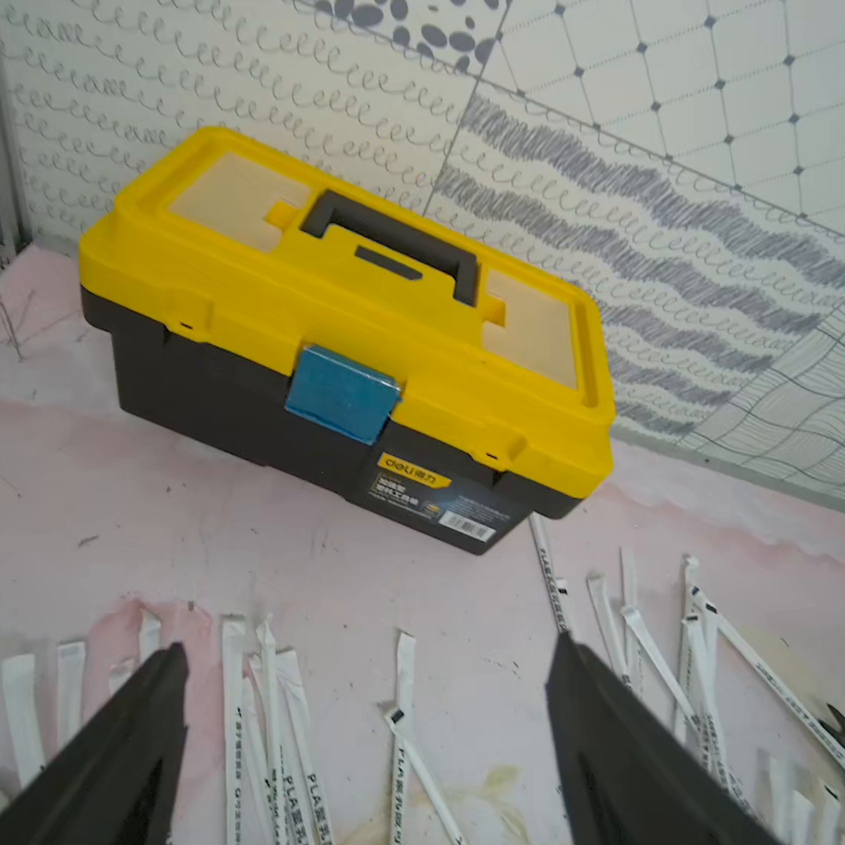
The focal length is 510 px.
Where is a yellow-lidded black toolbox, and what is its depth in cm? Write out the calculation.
Position in the image: (347, 325)
Edge pixels: (86, 232), (611, 453)
Apparent size = sqrt((611 - 86)**2 + (453 - 232)**2) = 570 px
Actual size ~ 36.3 cm
Depth = focal length * actual size / apparent size = 510 * 36.3 / 570 = 32.5 cm
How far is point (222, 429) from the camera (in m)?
0.408
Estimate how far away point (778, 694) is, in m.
0.431
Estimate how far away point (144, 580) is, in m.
0.350
